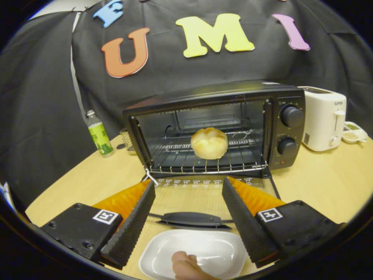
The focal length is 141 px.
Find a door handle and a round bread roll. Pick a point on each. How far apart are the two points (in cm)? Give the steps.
Door handle: pixel (191, 218), depth ≈ 15.2 cm
Round bread roll: pixel (209, 143), depth ≈ 22.3 cm
Difference across the image ≈ 11.4 cm
Depth difference = 22.3 - 15.2 = 7.1 cm
Distance = √(difference across the image² + depth difference²) = √(11.4² + 7.1²) = 13.4 cm
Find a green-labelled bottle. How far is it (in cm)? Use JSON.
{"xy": [99, 134], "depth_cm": 43.5}
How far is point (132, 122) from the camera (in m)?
0.250
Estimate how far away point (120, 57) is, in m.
0.597
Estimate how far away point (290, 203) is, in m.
0.066
